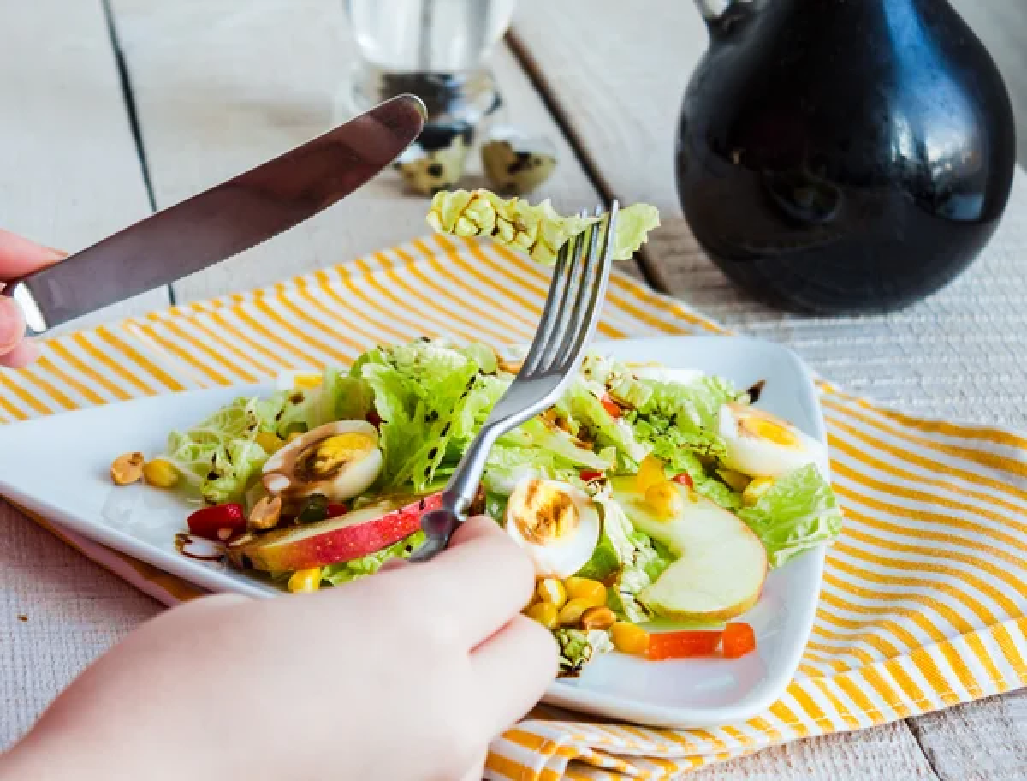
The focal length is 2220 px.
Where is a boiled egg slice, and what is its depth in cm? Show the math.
Pixel: (326, 463)
Endpoints: (264, 482), (379, 447)
Size in the image = sqrt((379 - 264)^2 + (482 - 447)^2) = 120 px
True size ≈ 3.8 cm
Depth = focal length * true size / size in the image = 2220 * 3.8 / 120 = 70.3 cm
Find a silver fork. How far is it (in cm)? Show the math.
Pixel: (534, 372)
Endpoints: (425, 560), (617, 204)
Size in the image = sqrt((617 - 425)^2 + (560 - 204)^2) = 404 px
True size ≈ 12.4 cm
Depth = focal length * true size / size in the image = 2220 * 12.4 / 404 = 68.1 cm
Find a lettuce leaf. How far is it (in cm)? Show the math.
Pixel: (533, 223)
Endpoints: (428, 213), (658, 226)
Size in the image = sqrt((658 - 428)^2 + (226 - 213)^2) = 230 px
True size ≈ 7.2 cm
Depth = focal length * true size / size in the image = 2220 * 7.2 / 230 = 69.5 cm
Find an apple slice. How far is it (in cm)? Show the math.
Pixel: (334, 536)
Endpoints: (235, 562), (439, 506)
Size in the image = sqrt((439 - 235)^2 + (562 - 506)^2) = 212 px
True size ≈ 6.3 cm
Depth = focal length * true size / size in the image = 2220 * 6.3 / 212 = 66.0 cm
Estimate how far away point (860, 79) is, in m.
0.843
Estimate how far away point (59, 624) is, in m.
0.681
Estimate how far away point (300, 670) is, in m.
0.510
